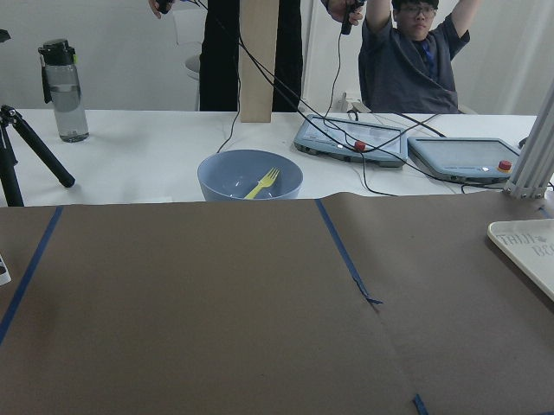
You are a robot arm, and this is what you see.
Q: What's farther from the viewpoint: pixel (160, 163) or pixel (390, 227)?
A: Pixel (160, 163).
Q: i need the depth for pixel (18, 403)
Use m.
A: 0.352 meters.
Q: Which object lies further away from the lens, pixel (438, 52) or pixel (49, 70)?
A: Pixel (438, 52).
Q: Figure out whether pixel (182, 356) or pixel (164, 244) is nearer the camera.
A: Pixel (182, 356).
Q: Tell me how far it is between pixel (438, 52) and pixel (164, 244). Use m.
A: 1.717 meters.
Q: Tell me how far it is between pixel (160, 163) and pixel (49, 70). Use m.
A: 0.318 meters.
